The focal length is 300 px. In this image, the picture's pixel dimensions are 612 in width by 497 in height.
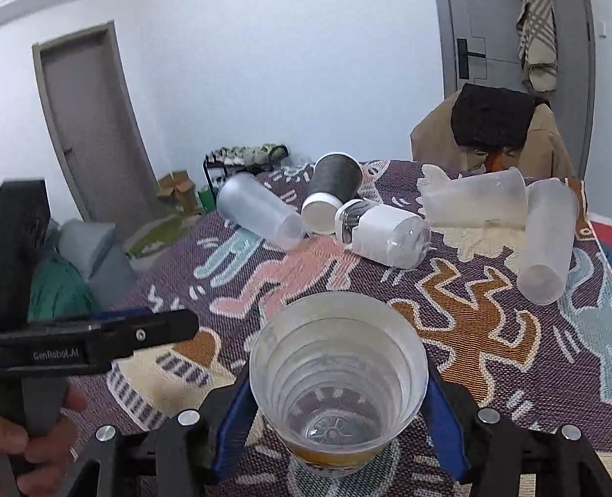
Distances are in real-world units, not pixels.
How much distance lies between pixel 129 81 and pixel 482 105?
2830mm

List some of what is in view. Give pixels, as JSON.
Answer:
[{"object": "cup", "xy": [339, 385]}]

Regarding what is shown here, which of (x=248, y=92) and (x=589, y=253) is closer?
(x=589, y=253)

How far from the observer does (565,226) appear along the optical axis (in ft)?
0.882

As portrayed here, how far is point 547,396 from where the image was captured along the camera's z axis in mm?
171

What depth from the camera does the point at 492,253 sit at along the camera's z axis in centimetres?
34.0

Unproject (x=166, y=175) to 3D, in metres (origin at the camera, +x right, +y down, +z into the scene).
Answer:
(-1.380, -0.743, 2.694)

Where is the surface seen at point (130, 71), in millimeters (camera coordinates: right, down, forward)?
(-1635, -1651, 2075)

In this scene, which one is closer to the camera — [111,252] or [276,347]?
[276,347]

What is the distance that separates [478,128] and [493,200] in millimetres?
614

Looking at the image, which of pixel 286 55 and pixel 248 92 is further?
pixel 248 92

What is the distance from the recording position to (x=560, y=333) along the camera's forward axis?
0.217 meters

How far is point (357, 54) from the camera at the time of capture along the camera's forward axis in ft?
4.819

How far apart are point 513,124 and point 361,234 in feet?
2.473

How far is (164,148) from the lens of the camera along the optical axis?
2493mm

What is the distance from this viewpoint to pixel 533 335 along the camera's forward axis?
0.741 feet

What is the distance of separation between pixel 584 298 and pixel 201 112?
2482 millimetres

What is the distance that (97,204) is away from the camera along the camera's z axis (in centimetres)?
216.1
